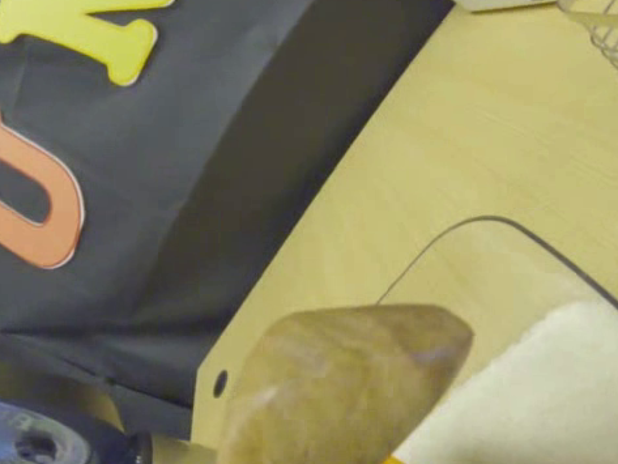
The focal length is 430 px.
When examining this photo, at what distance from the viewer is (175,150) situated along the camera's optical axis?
65.0 cm

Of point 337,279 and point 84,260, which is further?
point 84,260

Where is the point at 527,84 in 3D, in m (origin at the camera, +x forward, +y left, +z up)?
(0.360, -0.210, 0.169)

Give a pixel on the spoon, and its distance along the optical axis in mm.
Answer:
(324, 433), 63 mm

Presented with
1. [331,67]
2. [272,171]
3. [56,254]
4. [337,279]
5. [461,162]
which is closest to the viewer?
[461,162]

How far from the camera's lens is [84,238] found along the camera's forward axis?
0.749 metres

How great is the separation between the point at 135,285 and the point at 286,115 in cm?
49.1

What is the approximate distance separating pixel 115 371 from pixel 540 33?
1159mm

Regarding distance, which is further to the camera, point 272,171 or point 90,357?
point 90,357

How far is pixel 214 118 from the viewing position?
2.028ft

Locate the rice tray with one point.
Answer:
[579,426]

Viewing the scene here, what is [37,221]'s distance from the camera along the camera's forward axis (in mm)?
727

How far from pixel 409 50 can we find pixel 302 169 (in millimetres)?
269

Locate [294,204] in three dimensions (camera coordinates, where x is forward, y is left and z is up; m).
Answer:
(0.719, 0.023, 0.053)

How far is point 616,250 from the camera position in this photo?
20.6 centimetres

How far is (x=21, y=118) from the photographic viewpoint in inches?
23.93

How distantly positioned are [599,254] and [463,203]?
161mm

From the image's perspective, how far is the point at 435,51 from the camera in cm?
57.3

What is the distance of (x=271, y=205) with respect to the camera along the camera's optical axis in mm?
719
